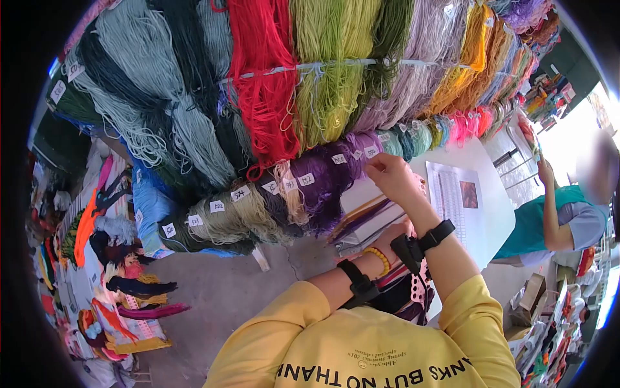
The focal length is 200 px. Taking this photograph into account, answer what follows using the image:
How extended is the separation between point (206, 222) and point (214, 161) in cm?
10.2

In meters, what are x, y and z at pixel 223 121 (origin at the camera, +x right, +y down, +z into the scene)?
(-0.124, -0.094, 0.206)

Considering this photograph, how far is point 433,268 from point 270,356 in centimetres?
27.3

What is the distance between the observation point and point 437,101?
1.208ft

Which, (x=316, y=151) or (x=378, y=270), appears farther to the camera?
(x=316, y=151)

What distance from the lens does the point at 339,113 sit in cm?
28.3

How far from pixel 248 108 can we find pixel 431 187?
0.456 m

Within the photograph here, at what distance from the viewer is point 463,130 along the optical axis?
50.6cm

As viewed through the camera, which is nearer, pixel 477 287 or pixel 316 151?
pixel 477 287

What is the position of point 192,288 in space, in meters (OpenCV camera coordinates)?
(-0.949, 0.638, 1.080)

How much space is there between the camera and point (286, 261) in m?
1.272

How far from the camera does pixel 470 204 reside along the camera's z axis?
474 mm

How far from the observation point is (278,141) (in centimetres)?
27.3

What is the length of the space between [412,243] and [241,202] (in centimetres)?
28.5

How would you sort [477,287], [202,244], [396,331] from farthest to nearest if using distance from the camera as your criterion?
[202,244] > [396,331] > [477,287]

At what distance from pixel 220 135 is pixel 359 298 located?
35.4 cm

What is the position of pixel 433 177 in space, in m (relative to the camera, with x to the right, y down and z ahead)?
(0.287, -0.059, 0.476)

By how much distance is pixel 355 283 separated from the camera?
0.300 m

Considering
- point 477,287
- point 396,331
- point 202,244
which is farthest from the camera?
point 202,244

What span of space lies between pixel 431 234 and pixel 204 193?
38.6cm

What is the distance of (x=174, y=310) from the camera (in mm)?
685

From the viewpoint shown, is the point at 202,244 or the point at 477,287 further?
the point at 202,244

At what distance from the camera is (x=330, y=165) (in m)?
0.357
